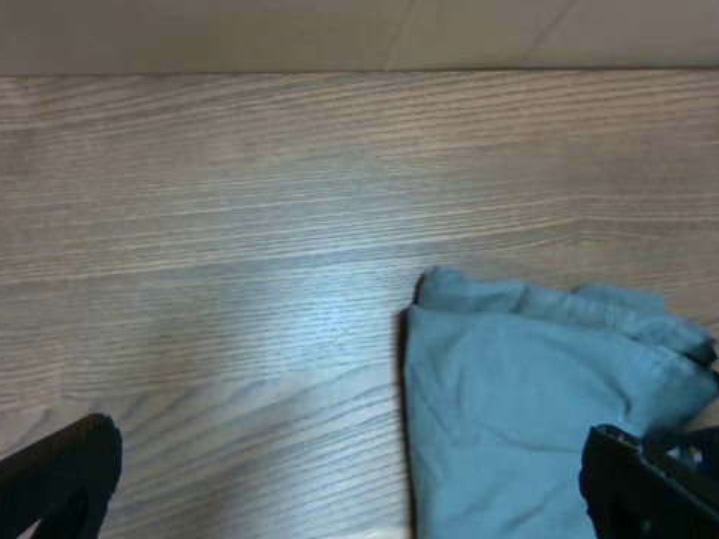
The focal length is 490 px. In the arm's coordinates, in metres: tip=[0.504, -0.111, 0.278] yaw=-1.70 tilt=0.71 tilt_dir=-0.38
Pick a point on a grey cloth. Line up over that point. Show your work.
Grey cloth: at (539, 361)
Spot straight below the gripper: (274, 398)
Gap right in the picture: about 0.215 m
Gap up in the picture: about 0.030 m
Picture right, in the arm's axes = (cos(yaw), sin(yaw)) = (cos(-1.70), sin(-1.70)) = (-0.129, -0.992)
Picture up, in the arm's axes = (-sin(yaw), cos(yaw)) = (0.992, -0.129)
Move = gap right * picture right + gap up * picture up = 0.215 * (-0.129, -0.992) + 0.030 * (0.992, -0.129) = (0.002, -0.217) m
Target = tip + move = (0.504, -0.111) + (0.002, -0.217) = (0.506, -0.328) m
Distance to move = sqrt(0.002^2 + (-0.217)^2) = 0.217 m
Lined up before the move (within 0.02 m)? 0.217 >= 0.02, so no
